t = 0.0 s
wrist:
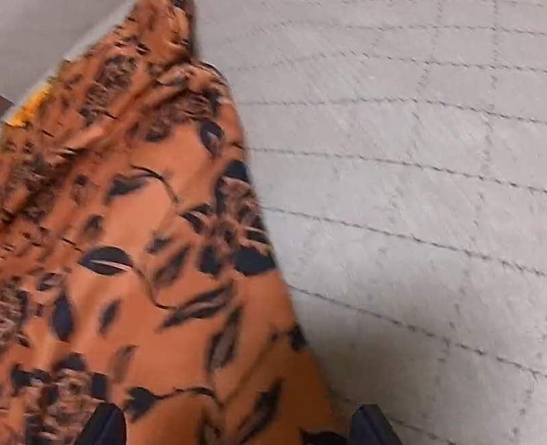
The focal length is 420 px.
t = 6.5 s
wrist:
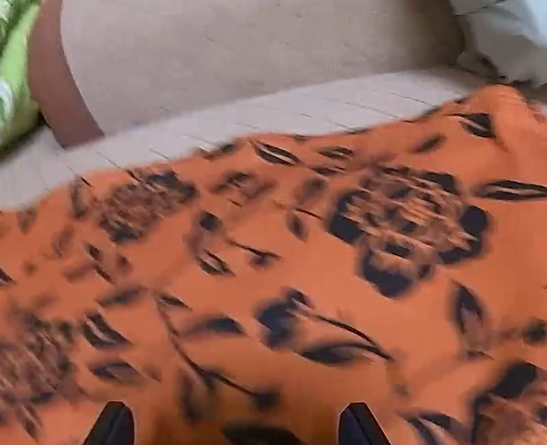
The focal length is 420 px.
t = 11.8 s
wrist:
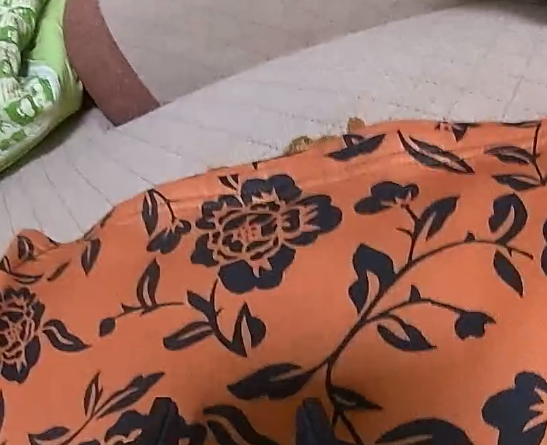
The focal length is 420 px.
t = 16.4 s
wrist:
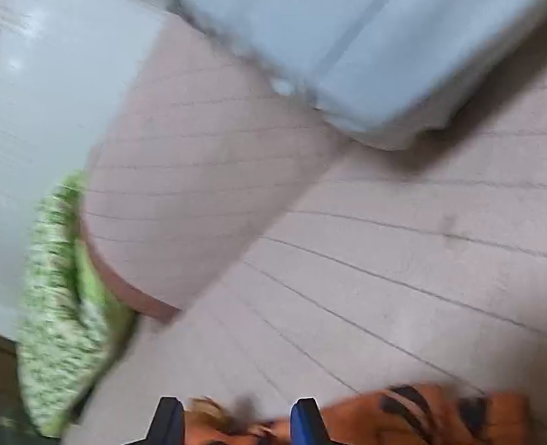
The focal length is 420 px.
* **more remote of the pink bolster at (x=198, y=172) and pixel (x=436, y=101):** pink bolster at (x=198, y=172)
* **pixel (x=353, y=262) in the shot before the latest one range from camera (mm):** 175
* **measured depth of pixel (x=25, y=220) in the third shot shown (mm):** 403
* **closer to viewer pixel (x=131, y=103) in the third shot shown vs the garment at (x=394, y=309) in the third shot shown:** garment at (x=394, y=309) in the third shot shown
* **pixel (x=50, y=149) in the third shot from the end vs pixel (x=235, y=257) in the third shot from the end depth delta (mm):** 275
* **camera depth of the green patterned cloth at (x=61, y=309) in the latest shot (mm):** 608
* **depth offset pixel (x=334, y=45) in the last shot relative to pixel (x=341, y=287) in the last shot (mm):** -88
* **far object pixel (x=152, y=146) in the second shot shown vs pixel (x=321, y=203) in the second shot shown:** pixel (x=152, y=146) in the second shot shown
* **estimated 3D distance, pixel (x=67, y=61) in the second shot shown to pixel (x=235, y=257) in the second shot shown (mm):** 382
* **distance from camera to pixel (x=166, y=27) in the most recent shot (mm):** 397
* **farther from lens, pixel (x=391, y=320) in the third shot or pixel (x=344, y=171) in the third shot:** pixel (x=344, y=171) in the third shot
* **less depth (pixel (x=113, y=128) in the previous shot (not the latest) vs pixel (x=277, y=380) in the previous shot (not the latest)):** pixel (x=277, y=380) in the previous shot (not the latest)
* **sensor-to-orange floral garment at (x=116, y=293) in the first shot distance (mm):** 219
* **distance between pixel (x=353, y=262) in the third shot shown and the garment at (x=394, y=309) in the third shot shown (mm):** 30
